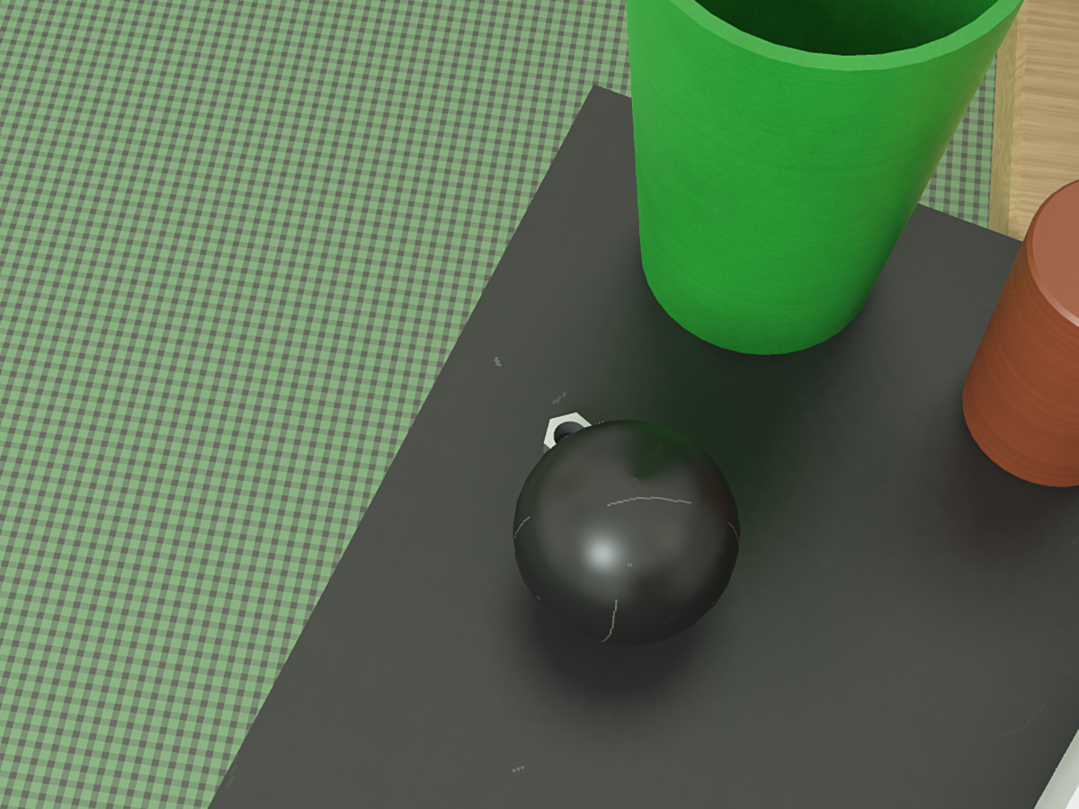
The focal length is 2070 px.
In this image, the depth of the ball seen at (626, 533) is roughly 37.0 cm.
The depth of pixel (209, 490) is 108.6 cm.
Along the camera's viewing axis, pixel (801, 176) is 36.4 cm out.
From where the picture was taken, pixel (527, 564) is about 38.2 cm away.
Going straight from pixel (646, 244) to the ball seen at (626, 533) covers 8.1 cm.
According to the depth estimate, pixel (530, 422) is 42.6 cm from the camera.
